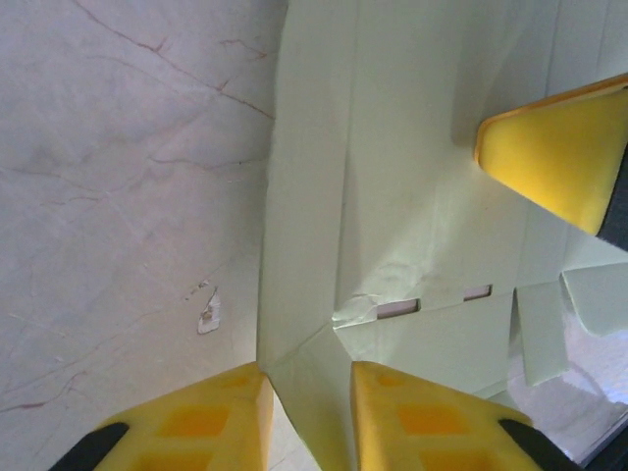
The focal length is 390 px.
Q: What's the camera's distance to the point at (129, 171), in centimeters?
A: 7.9
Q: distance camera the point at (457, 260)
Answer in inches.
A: 5.6
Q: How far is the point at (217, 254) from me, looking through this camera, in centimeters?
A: 9.3
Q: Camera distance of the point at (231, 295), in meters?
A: 0.096
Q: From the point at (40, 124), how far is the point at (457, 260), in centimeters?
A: 13.0
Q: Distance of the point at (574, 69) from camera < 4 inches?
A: no
